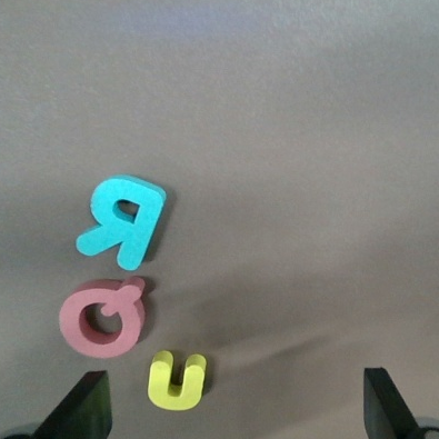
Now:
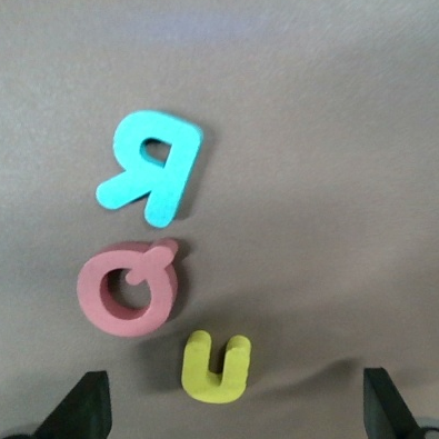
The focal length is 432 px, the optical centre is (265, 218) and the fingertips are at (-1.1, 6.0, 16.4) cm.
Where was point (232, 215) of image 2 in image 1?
[190, 258]
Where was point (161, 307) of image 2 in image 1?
[131, 333]
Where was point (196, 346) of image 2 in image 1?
[160, 364]
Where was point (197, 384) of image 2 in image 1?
[160, 395]
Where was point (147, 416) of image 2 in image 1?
[118, 420]
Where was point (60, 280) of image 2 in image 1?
[44, 311]
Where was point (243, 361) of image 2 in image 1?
[200, 376]
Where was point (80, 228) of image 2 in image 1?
[62, 269]
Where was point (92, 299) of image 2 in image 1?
[72, 328]
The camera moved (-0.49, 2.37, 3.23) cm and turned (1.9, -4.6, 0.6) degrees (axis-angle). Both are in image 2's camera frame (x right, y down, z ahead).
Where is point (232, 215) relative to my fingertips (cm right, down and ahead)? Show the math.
Match in image 1: (190, 258)
Lens distortion: small
With the camera's turn undone = (190, 258) rotated by (-1.9, 4.6, -0.6) degrees = (226, 273)
Shift in y = 273 - 215 = 58 px
Pixels from centre = 273 - 218 = 55 px
Depth = (focal length · move down - pixels from centre · move ahead) / shift = (432 · 2.37 - 55 · 3.23) / 58 = (1023.84 - 177.65) / 58 = 846.19 / 58 = 14.6 cm
Right of the camera = (x - centre x) · depth / focal length = (232 - 265) · 14.6 / 432 = -1.1 cm
Down from the camera = (y - centre y) · depth / focal length = (215 - 218) · 14.6 / 432 = -0.1 cm
From the fingertips = (right, down, depth) - fingertips = (-1.1, -0.1, 14.6) - (-1.1, 6.0, 16.4) = (0.0, -6.1, -1.8) cm
Is that point where the fingertips would close? no
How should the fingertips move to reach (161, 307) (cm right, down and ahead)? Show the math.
Match in image 1: (131, 333)
Lens distortion: small
With the camera's turn undone = (131, 333) rotated by (-1.9, 4.6, -0.6) degrees = (168, 347)
Shift in y = 347 - 307 = 40 px
Pixels from centre = 347 - 218 = 129 px
Depth = (focal length · move down - pixels from centre · move ahead) / shift = (432 · 2.37 - 129 · 3.23) / 40 = (1023.84 - 416.67) / 40 = 607.17 / 40 = 15.2 cm
Right of the camera = (x - centre x) · depth / focal length = (161 - 265) · 15.2 / 432 = -3.7 cm
Down from the camera = (y - centre y) · depth / focal length = (307 - 218) · 15.2 / 432 = 3.1 cm
From the fingertips = (right, down, depth) - fingertips = (-3.7, 3.1, 15.2) - (-1.1, 6.0, 16.4) = (-2.6, -2.9, -1.2) cm
Is that point where the fingertips would close? no
